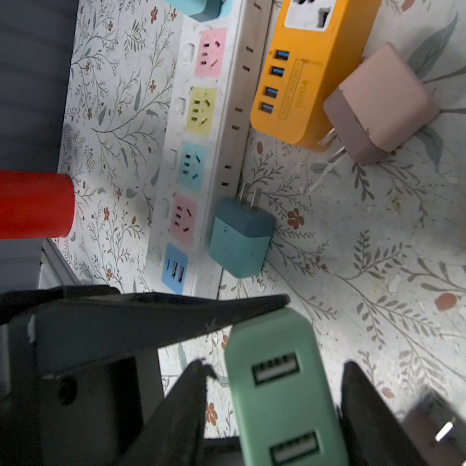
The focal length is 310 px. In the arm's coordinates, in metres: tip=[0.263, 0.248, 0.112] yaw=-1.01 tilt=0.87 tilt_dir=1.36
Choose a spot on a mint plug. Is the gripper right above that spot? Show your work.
Mint plug: at (285, 410)
Going straight down, the gripper lands at: (277, 380)
Gap right in the image ≈ 0.012 m
Gap up in the image ≈ 0.000 m
Image right, in the arm's axes = (cos(yaw), sin(yaw)) = (cos(-1.01), sin(-1.01)) = (0.532, -0.847)
Image up, in the arm's axes = (-sin(yaw), cos(yaw)) = (0.847, 0.532)
Move = gap right × image right + gap up × image up = 0.012 × (0.532, -0.847) + 0.000 × (0.847, 0.532) = (0.006, -0.010) m
New position = tip + move = (0.263, 0.248) + (0.006, -0.010) = (0.269, 0.238) m
Length of the move = √(0.006² + (-0.010)²) = 0.012 m
Lined up (within 0.02 m)? 0.012 < 0.02, so yes
